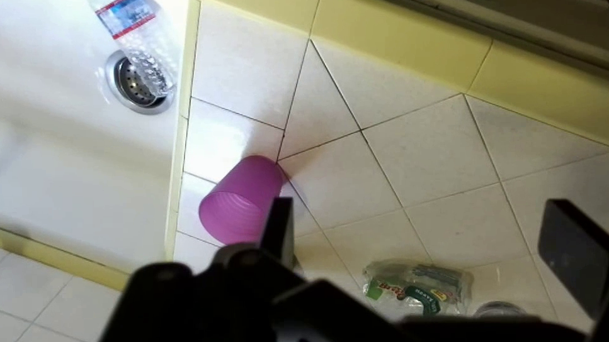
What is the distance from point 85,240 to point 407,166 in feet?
1.822

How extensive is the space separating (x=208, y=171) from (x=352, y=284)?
237 millimetres

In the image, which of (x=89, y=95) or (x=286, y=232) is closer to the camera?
(x=286, y=232)

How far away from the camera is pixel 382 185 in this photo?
1.650 feet

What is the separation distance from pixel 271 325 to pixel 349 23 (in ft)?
1.145

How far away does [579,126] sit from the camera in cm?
40.5

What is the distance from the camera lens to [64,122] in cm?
82.2

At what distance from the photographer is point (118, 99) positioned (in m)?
0.761

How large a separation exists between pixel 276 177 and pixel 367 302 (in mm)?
234

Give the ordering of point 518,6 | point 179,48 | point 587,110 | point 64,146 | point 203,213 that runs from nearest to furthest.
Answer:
point 587,110 < point 203,213 < point 518,6 < point 179,48 < point 64,146

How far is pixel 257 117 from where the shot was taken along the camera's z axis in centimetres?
49.7

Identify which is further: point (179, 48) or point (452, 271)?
point (179, 48)

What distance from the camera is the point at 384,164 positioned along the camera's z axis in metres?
0.487

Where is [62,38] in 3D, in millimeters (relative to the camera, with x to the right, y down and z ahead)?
(-369, -202, 722)

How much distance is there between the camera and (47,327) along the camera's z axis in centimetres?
68.4

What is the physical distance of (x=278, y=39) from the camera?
438 millimetres

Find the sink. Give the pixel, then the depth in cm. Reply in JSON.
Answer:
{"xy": [47, 144], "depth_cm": 84.5}

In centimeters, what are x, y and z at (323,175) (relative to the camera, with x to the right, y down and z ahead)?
(2.2, 0.5, 51.6)

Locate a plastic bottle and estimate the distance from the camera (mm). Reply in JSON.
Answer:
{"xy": [133, 15], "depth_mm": 581}
